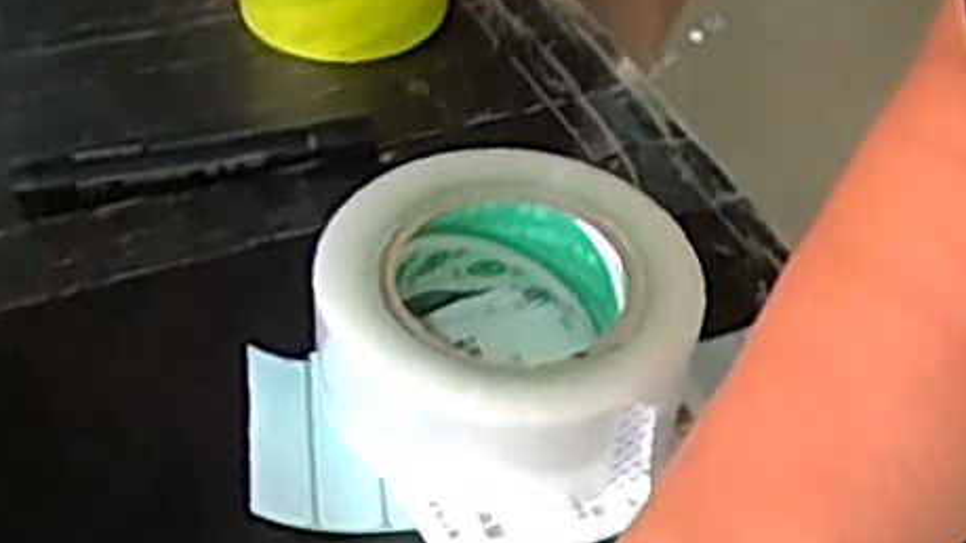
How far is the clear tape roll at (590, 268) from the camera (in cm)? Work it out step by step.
Edge pixels: (314, 311), (707, 311)
Physical size ≈ 13.0 cm
Size in the image = 707 − 314 = 393 px
Focal length ≈ 1340 px
Depth = focal length × physical size ÷ size in the image = 1340 × 13.0 ÷ 393 = 44.3 cm
